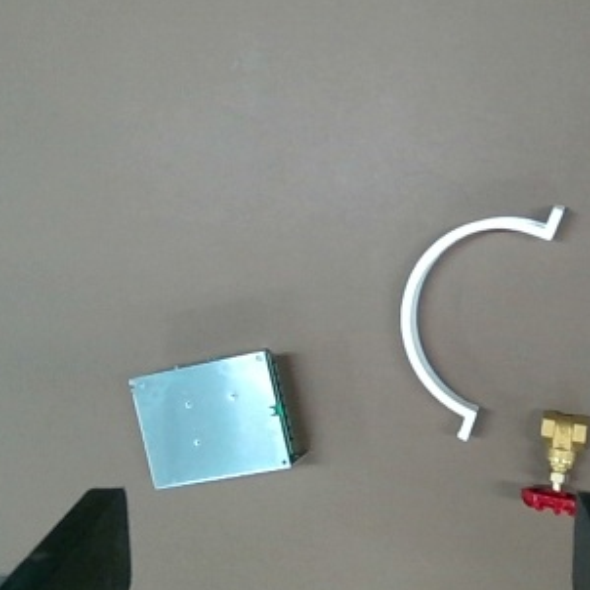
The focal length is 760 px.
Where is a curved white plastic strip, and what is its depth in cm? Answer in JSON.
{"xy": [506, 223], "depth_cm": 58.6}
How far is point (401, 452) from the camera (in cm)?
63.6
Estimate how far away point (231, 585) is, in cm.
67.8
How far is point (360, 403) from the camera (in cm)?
64.3
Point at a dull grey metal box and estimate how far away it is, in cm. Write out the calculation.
Pixel: (211, 419)
Opposite edges: (201, 364), (228, 478)
Size in the image = sqrt((228 - 201)^2 + (478 - 364)^2) = 117 px
Real size ≈ 9.8 cm
Depth = focal length * real size / size in the image = 760 * 9.8 / 117 = 63.7 cm
